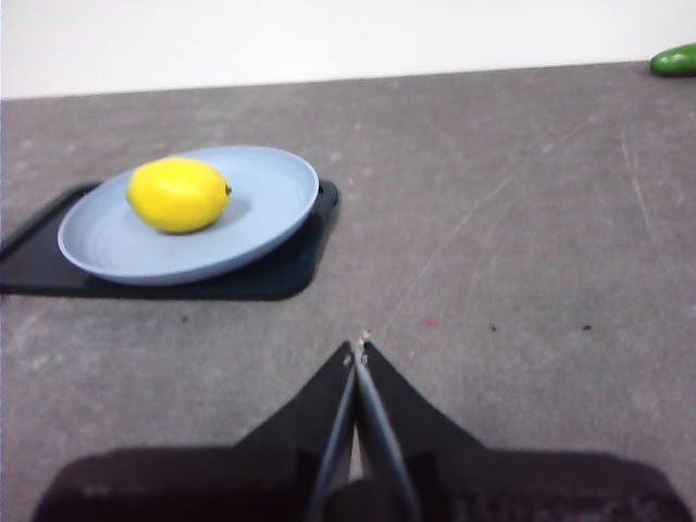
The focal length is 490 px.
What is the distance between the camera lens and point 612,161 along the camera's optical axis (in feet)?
1.466

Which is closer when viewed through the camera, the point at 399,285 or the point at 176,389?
the point at 176,389

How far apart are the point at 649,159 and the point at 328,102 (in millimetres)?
387

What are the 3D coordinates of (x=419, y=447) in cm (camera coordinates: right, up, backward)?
(1.0, -3.0, -7.9)

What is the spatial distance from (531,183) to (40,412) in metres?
0.393

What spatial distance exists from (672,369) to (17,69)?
0.945 metres

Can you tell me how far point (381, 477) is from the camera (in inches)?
3.64

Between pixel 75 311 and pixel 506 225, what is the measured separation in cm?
31.8

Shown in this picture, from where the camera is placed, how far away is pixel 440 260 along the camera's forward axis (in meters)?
0.351

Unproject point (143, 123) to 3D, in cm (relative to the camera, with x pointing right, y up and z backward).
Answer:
(-28.2, 18.0, -65.0)

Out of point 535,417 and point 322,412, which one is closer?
point 322,412

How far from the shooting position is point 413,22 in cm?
68.9

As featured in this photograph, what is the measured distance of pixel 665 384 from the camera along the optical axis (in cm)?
25.0

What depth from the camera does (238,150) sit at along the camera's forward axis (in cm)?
46.3

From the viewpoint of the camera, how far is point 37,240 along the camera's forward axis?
41.2cm

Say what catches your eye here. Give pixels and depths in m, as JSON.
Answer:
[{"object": "yellow lemon", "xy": [176, 195], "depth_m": 0.362}, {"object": "blue plate", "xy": [262, 212], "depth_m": 0.406}, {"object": "flat black tray", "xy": [33, 262], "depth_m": 0.385}]

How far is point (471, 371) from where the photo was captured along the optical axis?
268 millimetres
